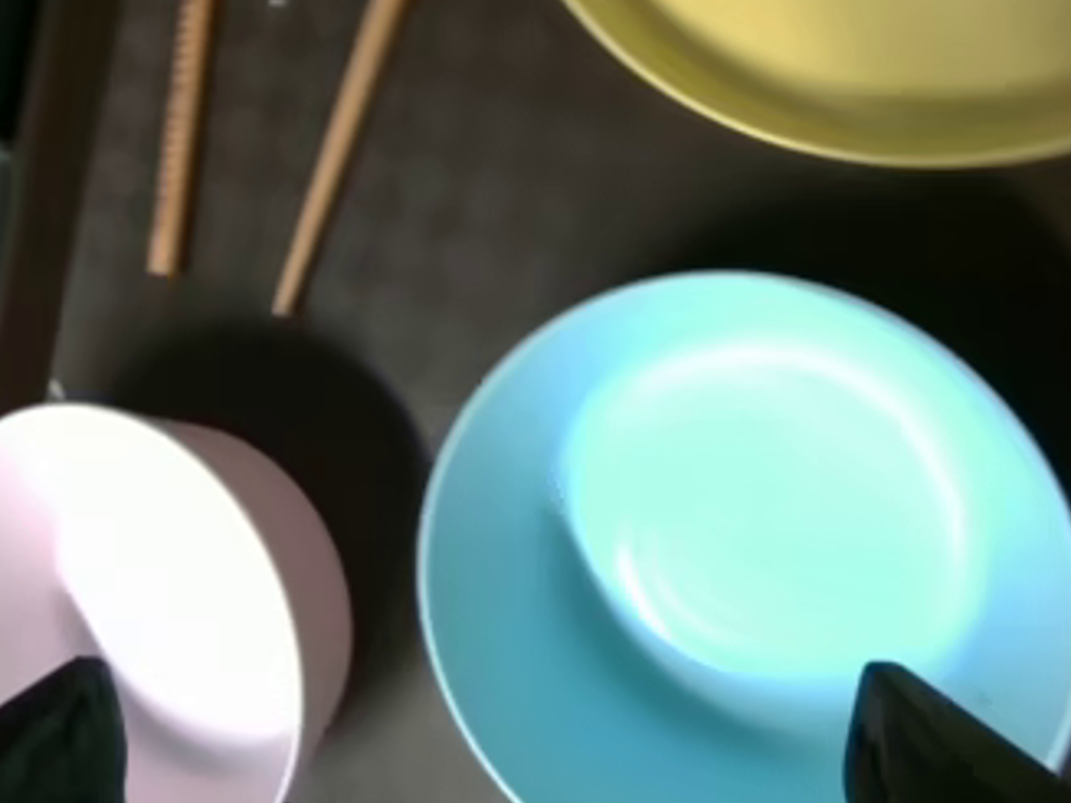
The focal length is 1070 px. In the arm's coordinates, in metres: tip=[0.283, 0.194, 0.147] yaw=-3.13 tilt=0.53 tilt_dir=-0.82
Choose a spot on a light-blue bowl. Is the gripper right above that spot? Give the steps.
Light-blue bowl: at (748, 506)
Spot straight below the gripper: (728, 497)
Gap right in the picture ~ 0.005 m
Gap up in the picture ~ -0.002 m
Picture right, in the arm's axes = (cos(yaw), sin(yaw)) = (cos(-3.13), sin(-3.13)) = (-1.000, -0.012)
Picture up, in the arm's axes = (-sin(yaw), cos(yaw)) = (0.012, -1.000)
Move = gap right * picture right + gap up * picture up = 0.005 * (-1.000, -0.012) + (-0.002) * (0.012, -1.000) = (-0.005, 0.002) m
Target = tip + move = (0.283, 0.194) + (-0.005, 0.002) = (0.278, 0.196) m
Distance to move = sqrt((-0.005)**2 + 0.002**2) = 0.005 m
Lined up (within 0.02 m)? 0.005 < 0.02, so yes
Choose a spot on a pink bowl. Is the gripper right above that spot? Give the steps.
Pink bowl: at (93, 499)
Spot straight below the gripper: (728, 497)
Gap right in the picture ~ -0.175 m
Gap up in the picture ~ -0.013 m
Picture right, in the arm's axes = (cos(yaw), sin(yaw)) = (cos(-3.13), sin(-3.13)) = (-1.000, -0.012)
Picture up, in the arm's axes = (-sin(yaw), cos(yaw)) = (0.012, -1.000)
Move = gap right * picture right + gap up * picture up = -0.175 * (-1.000, -0.012) + (-0.013) * (0.012, -1.000) = (0.175, 0.015) m
Target = tip + move = (0.283, 0.194) + (0.175, 0.015) = (0.458, 0.209) m
Distance to move = sqrt(0.175**2 + 0.015**2) = 0.176 m
Lined up (within 0.02 m)? 0.176 >= 0.02, so no
